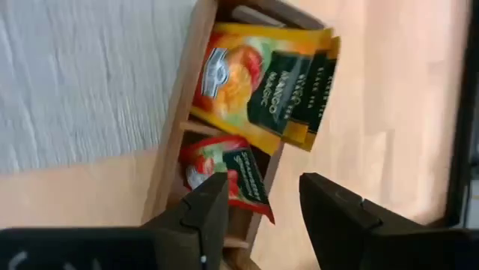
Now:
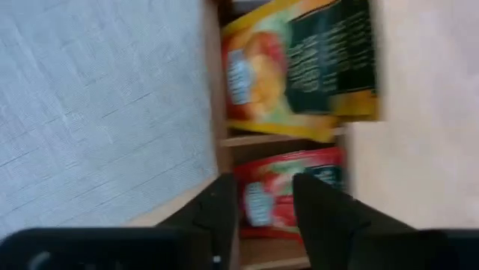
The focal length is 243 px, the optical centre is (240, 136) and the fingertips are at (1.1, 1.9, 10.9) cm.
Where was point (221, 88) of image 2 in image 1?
[196, 76]
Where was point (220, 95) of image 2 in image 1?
[194, 82]
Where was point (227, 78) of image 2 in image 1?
[204, 69]
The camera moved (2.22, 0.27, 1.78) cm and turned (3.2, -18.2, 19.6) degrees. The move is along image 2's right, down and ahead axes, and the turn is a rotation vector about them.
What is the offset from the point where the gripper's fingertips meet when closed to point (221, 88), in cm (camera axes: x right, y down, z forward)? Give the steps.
Same point in image 1: (196, 76)
Lens distortion: small
Without the rotation = (196, 76) rotated by (-3.2, 18.2, -19.6) degrees = (258, 96)
Disparity in x = 258 - 221 = 37 px
Pixels from centre = 258 - 240 = 18 px
Depth = (focal length * move right - pixels from centre * move ahead) / disparity = (243 * 2.22 - 18 * 1.78) / 37 = (539.46 - 32.04) / 37 = 507.42 / 37 = 13.7 cm
Right of the camera = (x - centre x) * depth / focal length = (221 - 240) * 13.7 / 243 = -1.1 cm
Down from the camera = (y - centre y) * depth / focal length = (88 - 136) * 13.7 / 243 = -2.7 cm
From the fingertips = (right, down, depth) - fingertips = (-1.1, -2.7, 13.7) - (1.1, 1.9, 10.9) = (-2.2, -4.6, 2.8) cm
If I closed now, would that point be between the fingertips? no
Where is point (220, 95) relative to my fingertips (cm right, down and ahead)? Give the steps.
Same point in image 1: (194, 82)
Lens distortion: small
Without the rotation = (194, 82) rotated by (-3.2, 18.2, -19.6) degrees = (258, 102)
Disparity in x = 258 - 220 = 38 px
Pixels from centre = 258 - 240 = 18 px
Depth = (focal length * move right - pixels from centre * move ahead) / disparity = (243 * 2.22 - 18 * 1.78) / 38 = (539.46 - 32.04) / 38 = 507.42 / 38 = 13.4 cm
Right of the camera = (x - centre x) * depth / focal length = (220 - 240) * 13.4 / 243 = -1.1 cm
Down from the camera = (y - centre y) * depth / focal length = (95 - 136) * 13.4 / 243 = -2.3 cm
From the fingertips = (right, down, depth) - fingertips = (-1.1, -2.3, 13.4) - (1.1, 1.9, 10.9) = (-2.2, -4.2, 2.5) cm
If I closed now, would that point be between the fingertips? no
